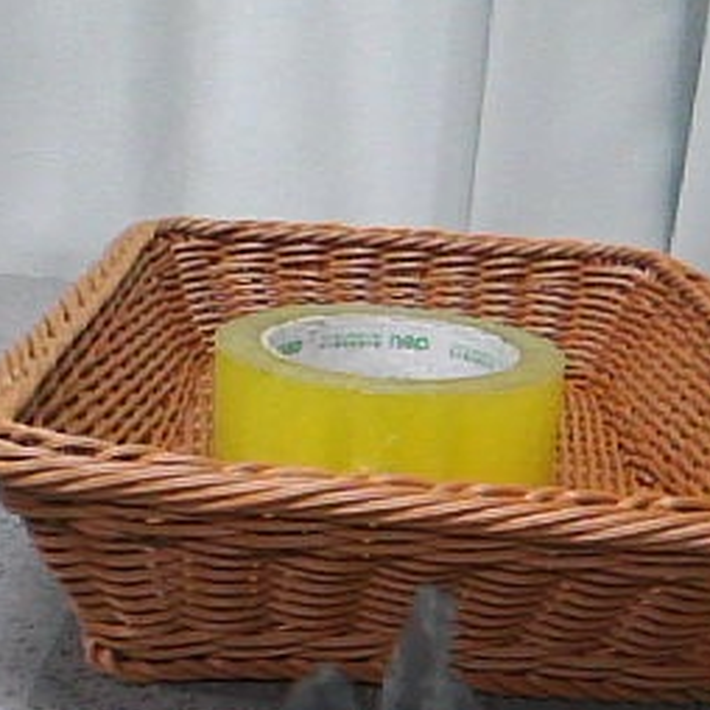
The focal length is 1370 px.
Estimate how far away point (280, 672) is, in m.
0.34
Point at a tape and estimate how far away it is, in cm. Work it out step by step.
Position in the image: (437, 395)
Edge pixels: (216, 380), (559, 403)
Apparent size = √((559 - 216)² + (403 - 380)²) = 344 px
Real size ≈ 10.3 cm
Distance = focal length × real size / apparent size = 1370 × 10.3 / 344 = 41.0 cm
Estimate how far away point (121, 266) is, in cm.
50.9
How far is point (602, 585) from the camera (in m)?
0.32
